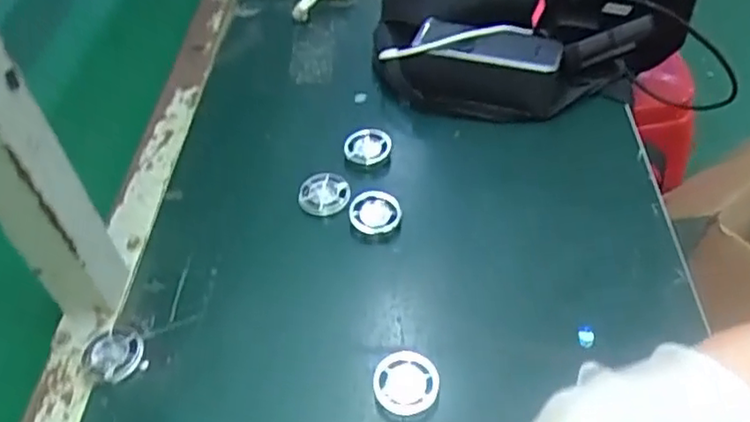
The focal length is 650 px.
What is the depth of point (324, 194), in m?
0.510
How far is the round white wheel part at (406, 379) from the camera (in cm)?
39.8
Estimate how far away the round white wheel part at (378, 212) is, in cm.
49.4
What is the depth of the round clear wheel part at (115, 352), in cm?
42.0
